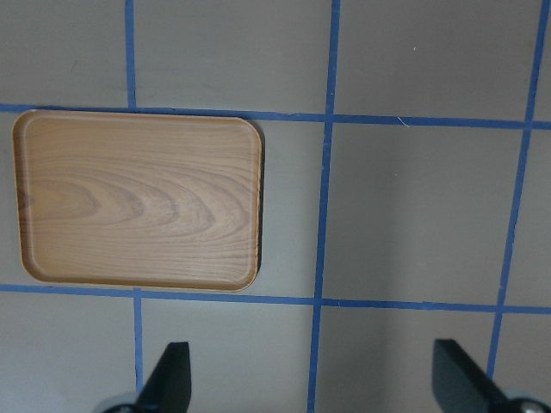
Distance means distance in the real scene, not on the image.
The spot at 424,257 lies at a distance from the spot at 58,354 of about fifty-two centimetres.
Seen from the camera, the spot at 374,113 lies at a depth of forty-nine centimetres.
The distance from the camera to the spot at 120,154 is fifty centimetres.
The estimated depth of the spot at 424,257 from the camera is fifty-two centimetres.
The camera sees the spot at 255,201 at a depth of fifty-one centimetres.
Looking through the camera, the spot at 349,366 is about fifty-five centimetres away.
